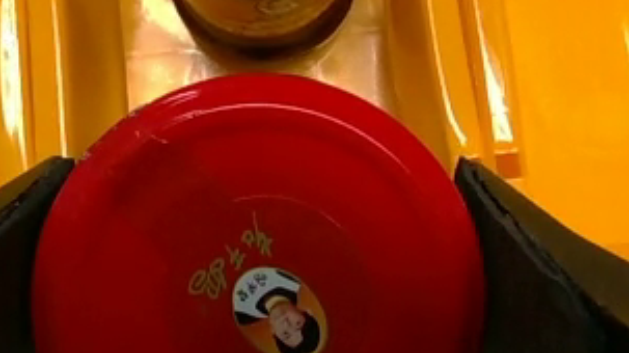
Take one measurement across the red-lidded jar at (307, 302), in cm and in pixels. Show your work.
True span: about 6.4 cm
Edges: (34, 302), (482, 302)
Span in pixels = 482 - 34 = 448 px
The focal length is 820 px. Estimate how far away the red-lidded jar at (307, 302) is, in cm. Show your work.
Depth = focal length * true span / span in pixels = 820 * 6.4 / 448 = 11.7 cm
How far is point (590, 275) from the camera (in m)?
0.092
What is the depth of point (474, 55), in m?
0.223
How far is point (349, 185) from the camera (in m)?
0.115
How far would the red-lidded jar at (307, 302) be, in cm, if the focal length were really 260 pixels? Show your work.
Depth = focal length * true span / span in pixels = 260 * 6.4 / 448 = 3.7 cm
